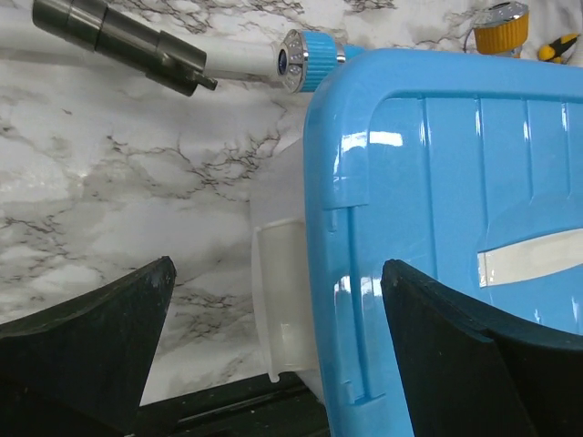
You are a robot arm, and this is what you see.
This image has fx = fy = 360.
more distant of pixel (330,381) / pixel (223,392):
pixel (223,392)
farthest of pixel (240,169) and pixel (16,275):
pixel (240,169)
range to pixel (341,153):
15cm
direct distance pixel (330,381)–pixel (341,153):
10cm
dist pixel (166,232) to pixel (280,132):
14cm
range to pixel (166,232):
30cm
sensor-to-pixel (280,132) distance:
34cm
